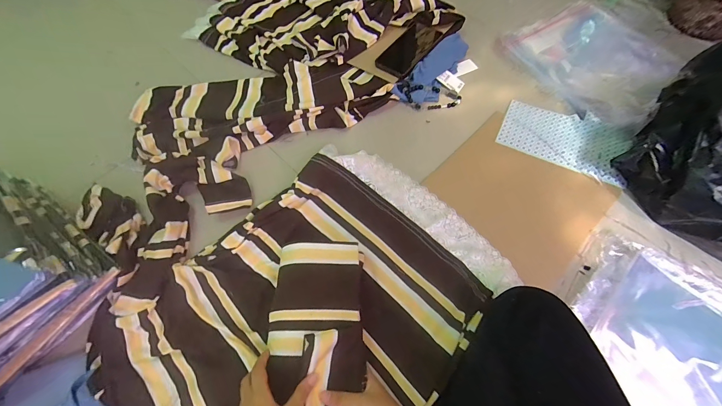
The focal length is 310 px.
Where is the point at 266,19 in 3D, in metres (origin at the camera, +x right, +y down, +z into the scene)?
(-0.227, -0.440, 0.738)

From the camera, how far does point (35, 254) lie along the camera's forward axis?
37.6cm

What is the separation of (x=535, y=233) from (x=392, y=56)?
453 millimetres

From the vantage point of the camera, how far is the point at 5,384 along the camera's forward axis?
0.43 m

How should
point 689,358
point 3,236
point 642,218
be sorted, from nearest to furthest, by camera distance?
point 3,236, point 689,358, point 642,218

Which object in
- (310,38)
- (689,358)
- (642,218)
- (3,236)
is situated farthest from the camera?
(310,38)

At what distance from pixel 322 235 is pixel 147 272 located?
0.27 m

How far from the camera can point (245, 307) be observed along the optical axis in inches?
18.49

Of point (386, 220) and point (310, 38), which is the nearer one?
point (386, 220)

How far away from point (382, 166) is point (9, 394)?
63.8 cm

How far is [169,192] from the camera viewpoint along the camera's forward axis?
0.53 meters

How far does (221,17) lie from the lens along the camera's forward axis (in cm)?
74.2

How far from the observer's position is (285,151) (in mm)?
600

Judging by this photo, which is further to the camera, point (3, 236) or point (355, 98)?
point (355, 98)

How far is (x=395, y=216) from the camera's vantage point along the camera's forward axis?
0.52m

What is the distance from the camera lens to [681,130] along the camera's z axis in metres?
0.42

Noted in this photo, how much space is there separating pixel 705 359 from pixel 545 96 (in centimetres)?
48.6

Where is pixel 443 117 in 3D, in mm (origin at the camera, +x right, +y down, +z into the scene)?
(165, -172, 617)

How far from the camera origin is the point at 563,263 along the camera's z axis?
0.49 metres

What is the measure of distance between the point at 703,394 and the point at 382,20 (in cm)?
82.7

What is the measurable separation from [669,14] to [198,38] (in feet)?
3.38

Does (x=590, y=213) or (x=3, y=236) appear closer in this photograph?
(x=3, y=236)

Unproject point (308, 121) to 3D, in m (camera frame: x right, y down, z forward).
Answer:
(-0.103, -0.160, 0.606)
